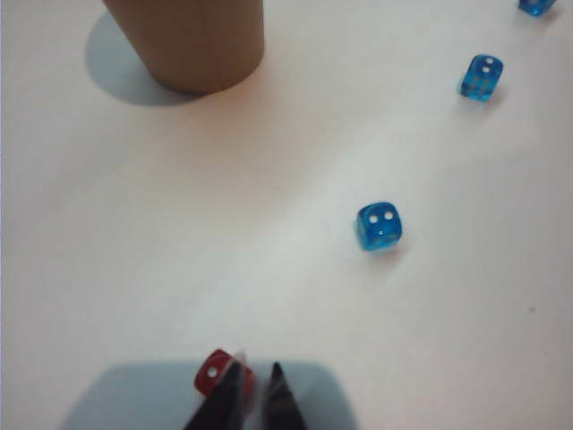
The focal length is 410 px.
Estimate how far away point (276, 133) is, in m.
0.15
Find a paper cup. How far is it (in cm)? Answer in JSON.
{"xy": [193, 40], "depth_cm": 13.9}
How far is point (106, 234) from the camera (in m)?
0.14
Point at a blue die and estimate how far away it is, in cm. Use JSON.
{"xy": [379, 225], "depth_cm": 12.3}
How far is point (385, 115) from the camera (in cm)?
15.6
